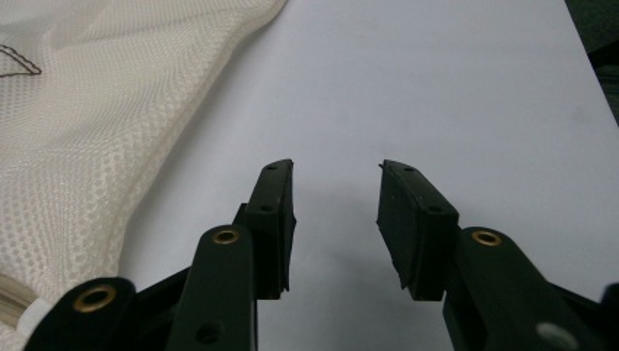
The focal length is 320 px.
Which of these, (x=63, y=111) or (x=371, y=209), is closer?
(x=371, y=209)

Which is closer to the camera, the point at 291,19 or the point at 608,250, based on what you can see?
the point at 608,250

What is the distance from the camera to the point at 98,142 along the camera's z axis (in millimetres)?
162

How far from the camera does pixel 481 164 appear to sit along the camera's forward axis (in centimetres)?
14.4

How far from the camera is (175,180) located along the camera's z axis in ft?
0.54

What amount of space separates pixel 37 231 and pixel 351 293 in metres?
0.14

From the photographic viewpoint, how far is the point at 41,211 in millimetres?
142

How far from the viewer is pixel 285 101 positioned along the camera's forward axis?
0.18 metres

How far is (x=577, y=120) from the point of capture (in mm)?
151

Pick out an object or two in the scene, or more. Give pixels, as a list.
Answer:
- mesh [79,119]

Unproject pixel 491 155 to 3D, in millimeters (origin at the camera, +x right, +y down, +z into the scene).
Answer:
(84, -9, 146)

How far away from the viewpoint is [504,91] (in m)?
0.17

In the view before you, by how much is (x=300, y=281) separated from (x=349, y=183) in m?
0.05

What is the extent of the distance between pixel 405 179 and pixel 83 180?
0.469 feet

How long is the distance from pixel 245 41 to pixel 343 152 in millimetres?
122

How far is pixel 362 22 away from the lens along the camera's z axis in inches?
8.61

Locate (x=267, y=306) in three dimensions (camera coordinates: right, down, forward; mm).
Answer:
(-16, 50, 121)

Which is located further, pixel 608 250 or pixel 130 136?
pixel 130 136
